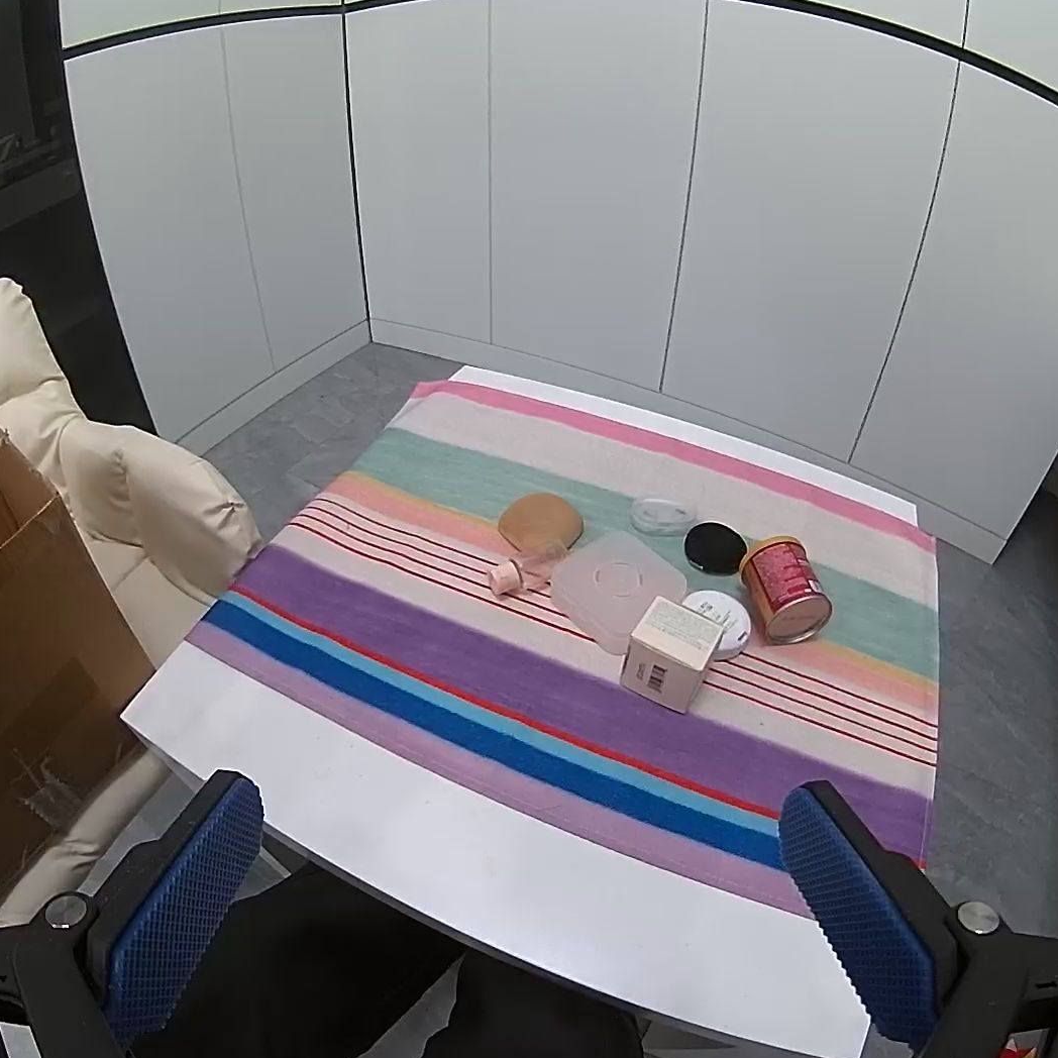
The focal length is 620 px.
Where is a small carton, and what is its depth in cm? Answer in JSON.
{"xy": [668, 655], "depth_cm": 37.8}
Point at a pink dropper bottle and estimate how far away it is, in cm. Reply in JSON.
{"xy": [527, 574], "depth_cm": 48.8}
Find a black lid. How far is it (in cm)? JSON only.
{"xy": [714, 547], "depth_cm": 50.1}
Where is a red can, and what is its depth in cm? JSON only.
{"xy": [784, 590], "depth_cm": 41.8}
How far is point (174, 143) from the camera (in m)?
0.874
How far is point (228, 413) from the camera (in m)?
1.395
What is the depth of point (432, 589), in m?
0.479
